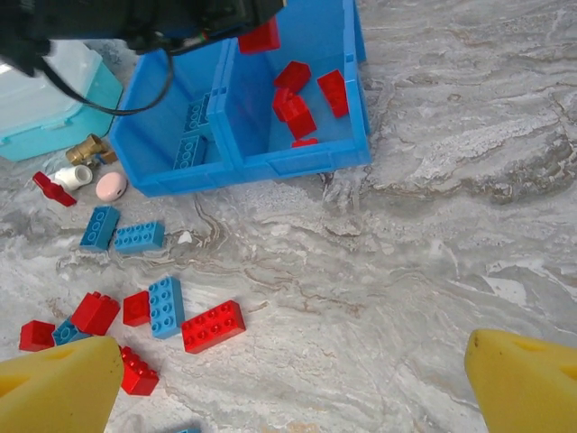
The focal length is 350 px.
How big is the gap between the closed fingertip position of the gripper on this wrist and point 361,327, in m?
0.258

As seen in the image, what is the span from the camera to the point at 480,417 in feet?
0.889

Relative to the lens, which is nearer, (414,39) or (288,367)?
(288,367)

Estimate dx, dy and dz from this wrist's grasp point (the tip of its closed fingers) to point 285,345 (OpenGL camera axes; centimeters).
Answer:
(-0.6, -9.2, -25.7)

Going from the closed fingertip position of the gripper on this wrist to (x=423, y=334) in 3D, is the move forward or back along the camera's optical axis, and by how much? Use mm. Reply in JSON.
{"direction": "forward", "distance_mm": 219}

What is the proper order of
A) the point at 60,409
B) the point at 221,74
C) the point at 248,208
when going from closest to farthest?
the point at 60,409
the point at 221,74
the point at 248,208

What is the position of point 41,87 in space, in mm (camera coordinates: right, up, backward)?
(-390, 202, -545)

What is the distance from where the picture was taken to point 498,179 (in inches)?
13.90

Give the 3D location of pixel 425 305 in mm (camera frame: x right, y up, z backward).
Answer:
(125, -81, -322)

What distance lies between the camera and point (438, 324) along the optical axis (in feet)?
1.021

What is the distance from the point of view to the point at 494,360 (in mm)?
82

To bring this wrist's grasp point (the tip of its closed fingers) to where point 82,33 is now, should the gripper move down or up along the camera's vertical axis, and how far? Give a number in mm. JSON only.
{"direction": "up", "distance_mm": 128}

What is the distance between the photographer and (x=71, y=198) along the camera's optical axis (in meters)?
0.569

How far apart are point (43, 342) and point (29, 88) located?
0.393 m

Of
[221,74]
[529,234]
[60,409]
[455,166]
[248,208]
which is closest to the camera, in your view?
[60,409]

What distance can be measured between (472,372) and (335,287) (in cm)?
27.0

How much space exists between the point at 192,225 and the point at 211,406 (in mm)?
218

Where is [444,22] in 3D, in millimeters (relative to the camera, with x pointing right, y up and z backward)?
(214, 269, -480)

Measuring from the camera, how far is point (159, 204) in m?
0.507

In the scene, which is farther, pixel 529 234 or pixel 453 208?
pixel 453 208

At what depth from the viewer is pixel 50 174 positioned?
2.115 ft

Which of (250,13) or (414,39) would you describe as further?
(414,39)

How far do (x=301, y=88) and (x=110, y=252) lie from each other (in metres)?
0.359

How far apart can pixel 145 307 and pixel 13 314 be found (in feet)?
0.846

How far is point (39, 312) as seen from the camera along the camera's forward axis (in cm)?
48.8

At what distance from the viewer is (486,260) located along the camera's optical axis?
12.69 inches

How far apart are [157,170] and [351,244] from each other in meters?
0.289
